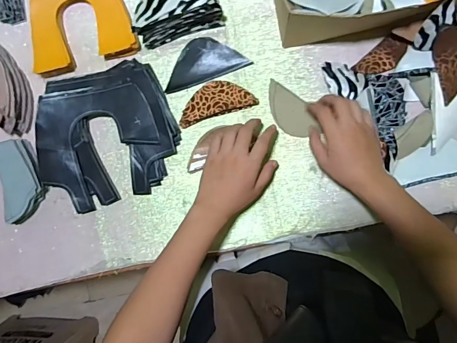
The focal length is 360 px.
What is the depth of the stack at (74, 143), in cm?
54.3
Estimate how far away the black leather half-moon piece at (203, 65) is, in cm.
54.6
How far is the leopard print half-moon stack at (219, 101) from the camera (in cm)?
54.2
